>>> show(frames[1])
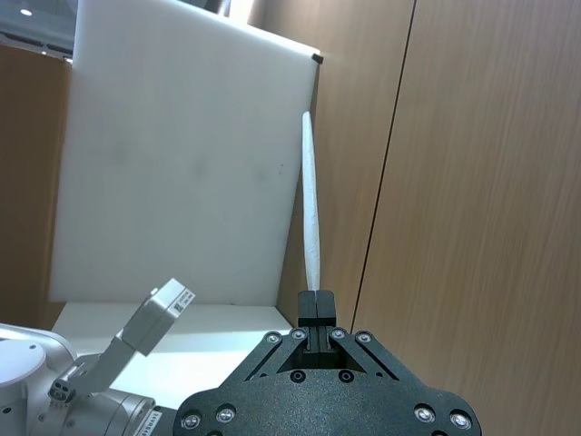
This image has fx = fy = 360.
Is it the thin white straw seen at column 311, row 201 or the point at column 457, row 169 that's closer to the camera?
the thin white straw seen at column 311, row 201
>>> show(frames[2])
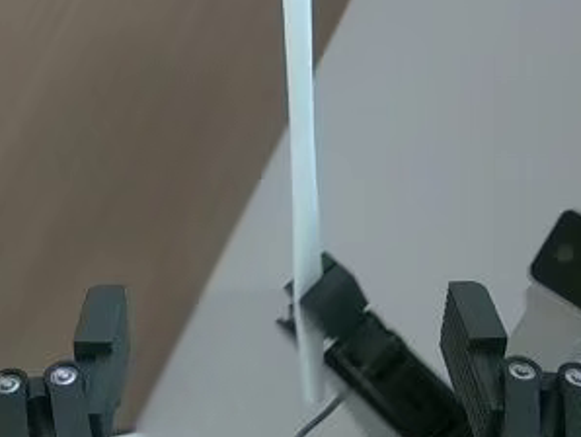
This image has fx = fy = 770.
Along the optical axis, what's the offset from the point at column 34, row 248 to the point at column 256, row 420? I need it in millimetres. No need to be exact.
303 mm
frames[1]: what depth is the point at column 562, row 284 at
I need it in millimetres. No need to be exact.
336 mm
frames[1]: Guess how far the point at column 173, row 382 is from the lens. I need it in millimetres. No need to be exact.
579 mm
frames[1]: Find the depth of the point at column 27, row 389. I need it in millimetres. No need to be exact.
278 mm
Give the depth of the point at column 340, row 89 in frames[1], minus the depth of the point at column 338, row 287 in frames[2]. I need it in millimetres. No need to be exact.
515 mm
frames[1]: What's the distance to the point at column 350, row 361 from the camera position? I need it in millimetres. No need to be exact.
127 mm
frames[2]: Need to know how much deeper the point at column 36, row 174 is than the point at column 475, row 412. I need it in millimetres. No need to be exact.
405 mm
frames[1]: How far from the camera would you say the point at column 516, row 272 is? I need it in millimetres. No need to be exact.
380 mm
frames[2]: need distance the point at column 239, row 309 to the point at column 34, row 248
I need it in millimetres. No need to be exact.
364 mm
